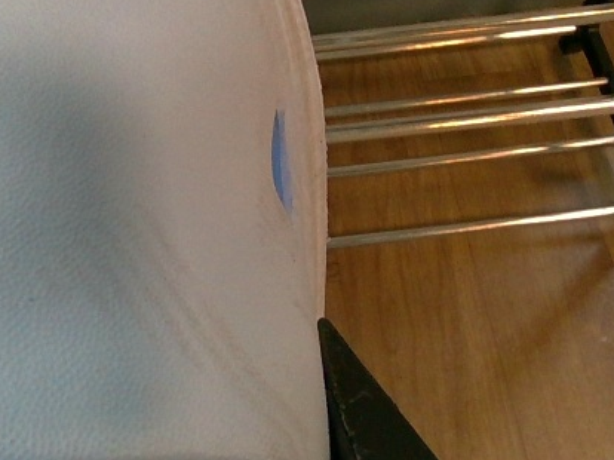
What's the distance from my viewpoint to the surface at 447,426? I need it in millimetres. roughly 475mm
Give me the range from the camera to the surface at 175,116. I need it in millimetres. roughly 68mm
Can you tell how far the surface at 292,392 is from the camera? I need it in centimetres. roughly 7.5cm
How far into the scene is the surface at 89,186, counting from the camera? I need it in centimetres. roughly 6.2cm
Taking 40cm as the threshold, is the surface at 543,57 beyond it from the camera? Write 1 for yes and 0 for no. 1
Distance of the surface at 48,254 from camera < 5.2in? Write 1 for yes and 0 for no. 1
